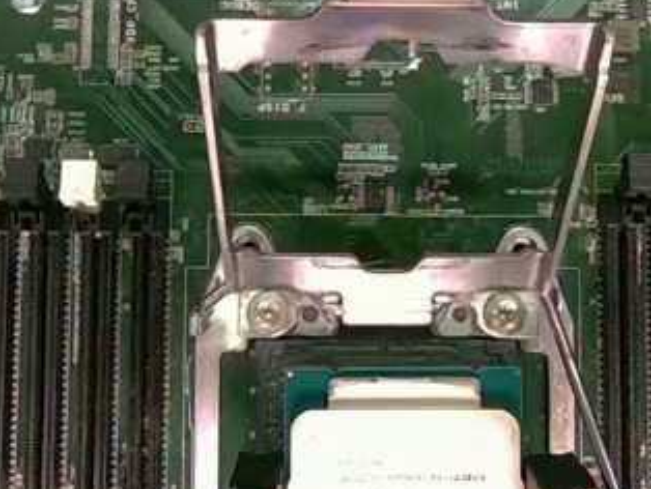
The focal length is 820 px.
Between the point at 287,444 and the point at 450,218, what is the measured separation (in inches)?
2.15

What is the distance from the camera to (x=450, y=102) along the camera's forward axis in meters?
0.17

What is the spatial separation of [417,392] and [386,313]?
0.053 ft

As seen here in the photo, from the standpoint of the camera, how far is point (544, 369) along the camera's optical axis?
0.17 metres

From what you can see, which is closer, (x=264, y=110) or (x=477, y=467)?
(x=477, y=467)

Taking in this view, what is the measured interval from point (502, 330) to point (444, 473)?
0.101 ft

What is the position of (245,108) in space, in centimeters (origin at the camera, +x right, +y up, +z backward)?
(-1.6, 2.8, -16.8)

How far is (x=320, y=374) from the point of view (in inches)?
6.21

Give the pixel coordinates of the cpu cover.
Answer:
[407, 40]

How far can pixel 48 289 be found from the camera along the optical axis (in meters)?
0.17

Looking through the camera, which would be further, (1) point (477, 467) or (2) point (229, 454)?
(2) point (229, 454)

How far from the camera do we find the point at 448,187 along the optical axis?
6.58 inches

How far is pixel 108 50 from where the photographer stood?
0.17 metres

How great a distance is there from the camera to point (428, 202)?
0.17m

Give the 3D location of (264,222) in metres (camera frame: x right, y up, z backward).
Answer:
(-0.012, 0.005, -0.168)

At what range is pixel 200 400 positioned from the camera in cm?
16.7

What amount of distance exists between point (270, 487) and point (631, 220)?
83mm
